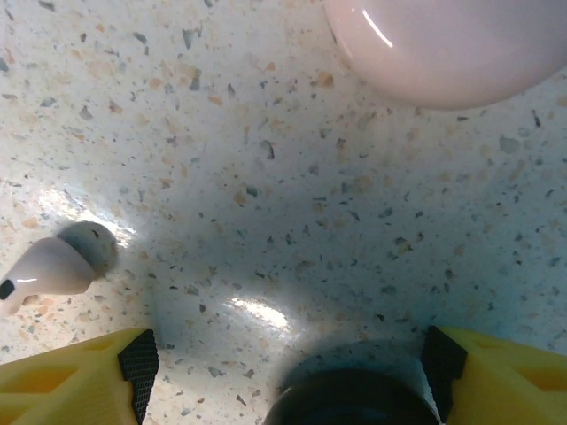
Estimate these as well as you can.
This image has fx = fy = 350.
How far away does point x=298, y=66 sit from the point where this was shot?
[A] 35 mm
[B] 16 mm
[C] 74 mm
[C]
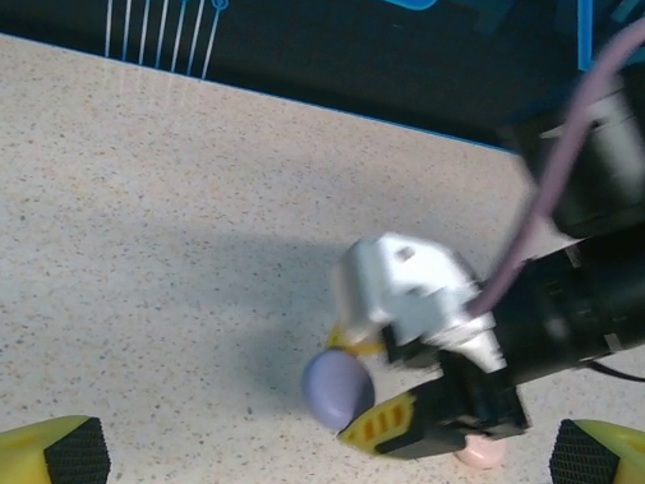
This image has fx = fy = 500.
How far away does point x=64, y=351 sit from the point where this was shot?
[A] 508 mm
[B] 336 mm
[B]
